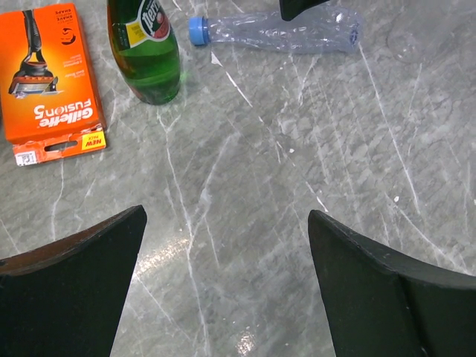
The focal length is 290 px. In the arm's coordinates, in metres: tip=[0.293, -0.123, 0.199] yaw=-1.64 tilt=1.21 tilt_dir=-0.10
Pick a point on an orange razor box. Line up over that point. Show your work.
Orange razor box: at (52, 109)
Where the gripper would land: (219, 249)
Offset right in the picture ≈ -0.197 m
Offset up in the picture ≈ 0.151 m
Picture right, in the arm's axes = (cos(yaw), sin(yaw)) = (cos(-1.64), sin(-1.64)) = (-0.069, -0.998)
Picture up, in the arm's axes = (-sin(yaw), cos(yaw)) = (0.998, -0.069)
Move = offset right × picture right + offset up × picture up = -0.197 × (-0.069, -0.998) + 0.151 × (0.998, -0.069) = (0.164, 0.186) m
Goal = tip + move = (0.293, -0.123) + (0.164, 0.186) = (0.457, 0.063) m
Distance to move = √(0.164² + 0.186²) = 0.248 m
Lined up before the move (within 0.02 m)? 0.248 ≥ 0.02, so no
